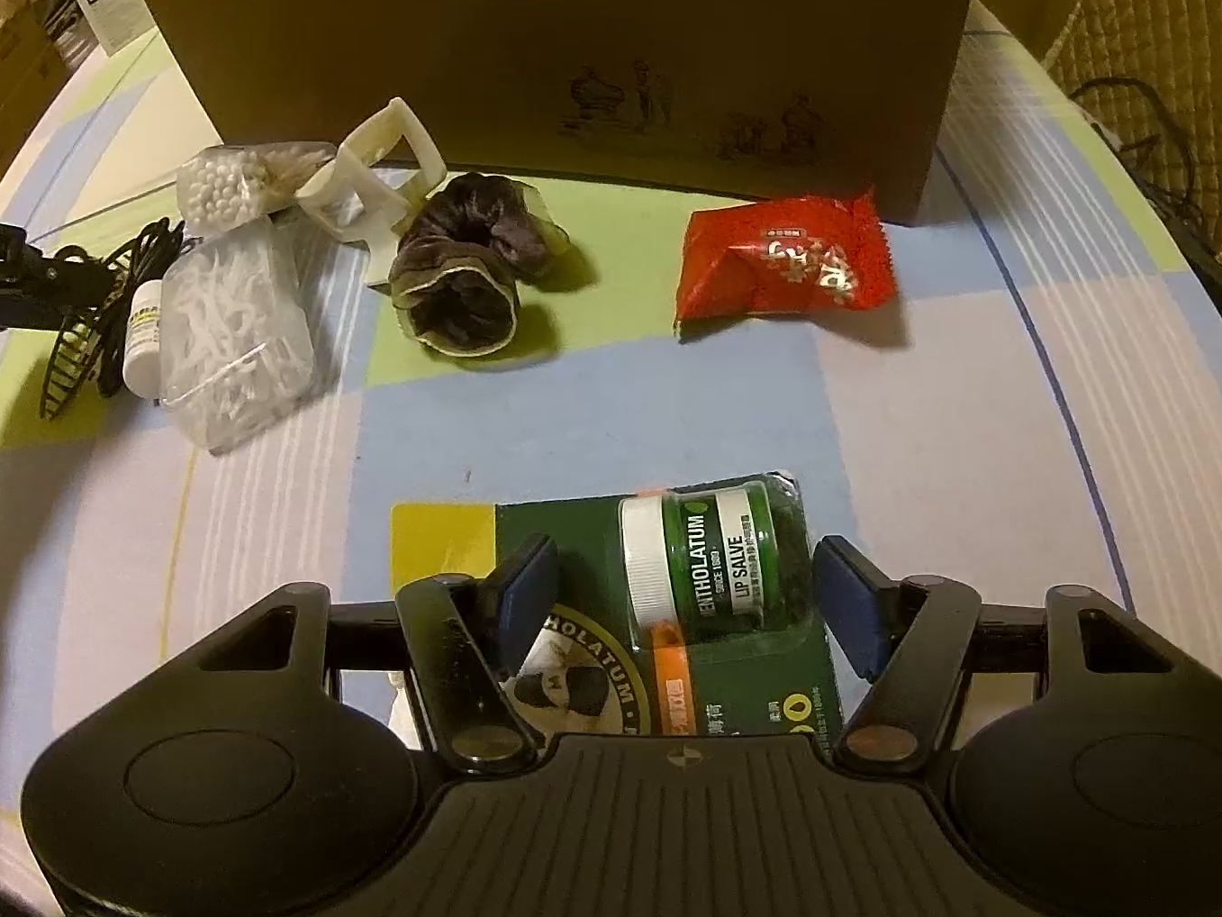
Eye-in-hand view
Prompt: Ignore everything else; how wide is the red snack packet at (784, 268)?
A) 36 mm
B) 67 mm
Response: A

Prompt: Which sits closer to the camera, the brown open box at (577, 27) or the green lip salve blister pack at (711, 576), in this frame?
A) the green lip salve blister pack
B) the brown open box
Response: A

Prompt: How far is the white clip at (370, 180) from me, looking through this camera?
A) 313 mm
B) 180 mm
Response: B

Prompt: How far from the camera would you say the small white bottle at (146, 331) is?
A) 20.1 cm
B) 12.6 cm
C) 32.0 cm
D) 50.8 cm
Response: A

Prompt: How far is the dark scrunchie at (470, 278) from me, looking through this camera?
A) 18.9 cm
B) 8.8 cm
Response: A

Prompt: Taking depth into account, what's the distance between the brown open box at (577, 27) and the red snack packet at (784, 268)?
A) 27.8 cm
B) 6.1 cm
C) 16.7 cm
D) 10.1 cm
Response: D

